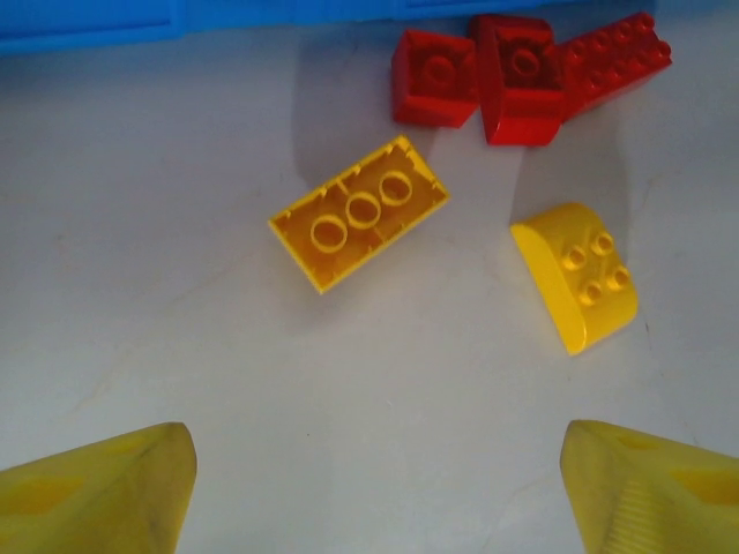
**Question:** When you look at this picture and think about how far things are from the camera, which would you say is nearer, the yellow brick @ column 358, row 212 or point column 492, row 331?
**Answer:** the yellow brick @ column 358, row 212

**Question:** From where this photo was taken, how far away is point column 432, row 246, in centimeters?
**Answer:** 19.5 centimeters

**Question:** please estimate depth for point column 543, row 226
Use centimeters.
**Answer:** 19.3 centimeters

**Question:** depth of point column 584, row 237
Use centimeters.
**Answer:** 19.2 centimeters

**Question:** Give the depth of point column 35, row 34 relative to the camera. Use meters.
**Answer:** 0.145 meters

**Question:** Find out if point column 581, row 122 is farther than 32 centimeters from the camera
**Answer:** nope

